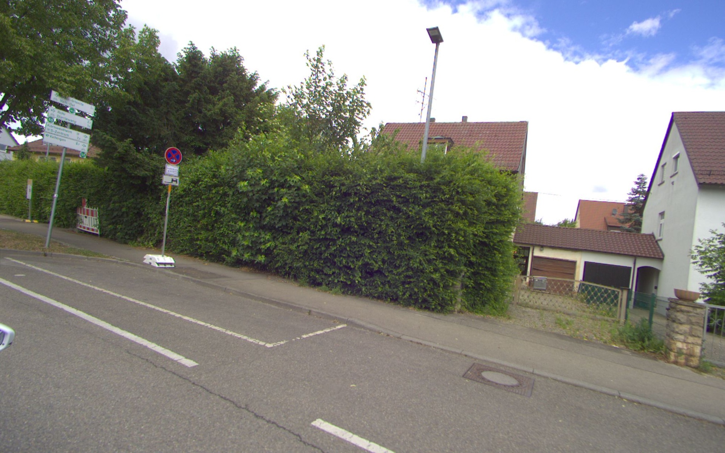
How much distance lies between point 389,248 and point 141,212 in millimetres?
9722

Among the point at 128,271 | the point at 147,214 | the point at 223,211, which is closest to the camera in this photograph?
the point at 128,271

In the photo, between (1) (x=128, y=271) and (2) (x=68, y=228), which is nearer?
(1) (x=128, y=271)

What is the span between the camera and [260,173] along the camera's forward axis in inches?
369

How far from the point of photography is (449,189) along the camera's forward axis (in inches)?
312

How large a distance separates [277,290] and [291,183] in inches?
100

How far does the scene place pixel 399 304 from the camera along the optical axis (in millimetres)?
8448

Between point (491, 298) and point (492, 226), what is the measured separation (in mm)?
1703

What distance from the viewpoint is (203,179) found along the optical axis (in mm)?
11035

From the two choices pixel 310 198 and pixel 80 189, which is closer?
pixel 310 198

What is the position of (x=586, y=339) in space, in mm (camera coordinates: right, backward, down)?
(4426, -7407, 1963)

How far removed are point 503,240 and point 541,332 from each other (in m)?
2.45

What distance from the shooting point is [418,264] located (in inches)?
318

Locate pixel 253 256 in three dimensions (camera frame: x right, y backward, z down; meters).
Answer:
(-3.06, -10.32, 0.53)

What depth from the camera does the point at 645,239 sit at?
2307 cm

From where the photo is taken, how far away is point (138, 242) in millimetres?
13451

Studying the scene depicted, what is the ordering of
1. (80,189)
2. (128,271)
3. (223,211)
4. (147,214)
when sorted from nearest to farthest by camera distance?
1. (128,271)
2. (223,211)
3. (147,214)
4. (80,189)

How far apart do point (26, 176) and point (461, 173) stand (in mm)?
19823

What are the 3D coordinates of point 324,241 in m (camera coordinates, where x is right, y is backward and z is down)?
(-0.97, -9.05, 0.11)

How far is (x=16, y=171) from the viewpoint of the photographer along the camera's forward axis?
1773 centimetres

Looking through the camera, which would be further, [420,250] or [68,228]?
[68,228]

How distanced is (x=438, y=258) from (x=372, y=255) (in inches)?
58.8

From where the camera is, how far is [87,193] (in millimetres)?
14372
